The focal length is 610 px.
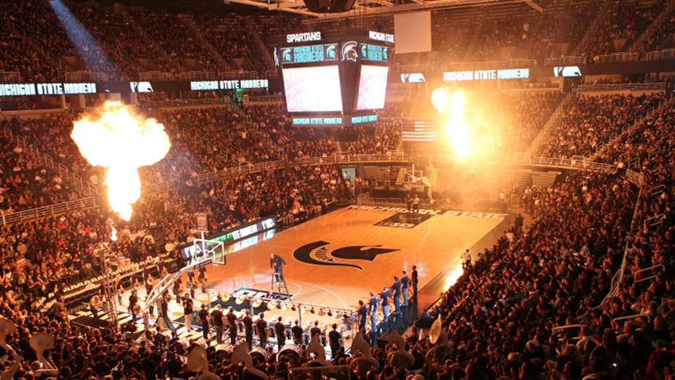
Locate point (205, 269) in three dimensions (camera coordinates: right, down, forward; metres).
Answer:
(-4.85, 2.91, 22.27)

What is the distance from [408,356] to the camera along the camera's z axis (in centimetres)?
875

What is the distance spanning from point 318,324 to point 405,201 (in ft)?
67.3

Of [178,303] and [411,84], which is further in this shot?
[411,84]

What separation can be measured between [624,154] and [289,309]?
1796cm

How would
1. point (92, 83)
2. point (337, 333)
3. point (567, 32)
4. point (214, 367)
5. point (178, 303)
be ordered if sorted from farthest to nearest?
point (567, 32)
point (92, 83)
point (178, 303)
point (337, 333)
point (214, 367)

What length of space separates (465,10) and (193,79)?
21.7m

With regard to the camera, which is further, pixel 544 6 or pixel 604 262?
pixel 544 6

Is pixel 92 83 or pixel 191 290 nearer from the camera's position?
pixel 191 290

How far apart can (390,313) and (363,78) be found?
32.7ft

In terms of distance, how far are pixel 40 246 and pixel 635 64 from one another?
3090 cm

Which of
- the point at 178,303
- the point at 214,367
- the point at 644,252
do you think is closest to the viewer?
the point at 214,367

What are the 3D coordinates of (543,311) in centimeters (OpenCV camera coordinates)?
(389, 230, 1148)

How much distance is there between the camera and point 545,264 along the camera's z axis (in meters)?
15.6

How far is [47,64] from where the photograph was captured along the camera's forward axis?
30891 mm

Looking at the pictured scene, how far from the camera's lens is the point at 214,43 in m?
42.4

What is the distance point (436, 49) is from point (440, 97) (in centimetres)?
574

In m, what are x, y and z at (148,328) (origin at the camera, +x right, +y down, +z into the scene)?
(-5.65, 4.16, 18.20)

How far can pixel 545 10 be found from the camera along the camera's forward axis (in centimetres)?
4216

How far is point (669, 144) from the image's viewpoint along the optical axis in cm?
2252

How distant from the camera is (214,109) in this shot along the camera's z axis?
40281 millimetres

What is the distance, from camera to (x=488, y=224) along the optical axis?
99.7 feet

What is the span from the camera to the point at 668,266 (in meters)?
11.0
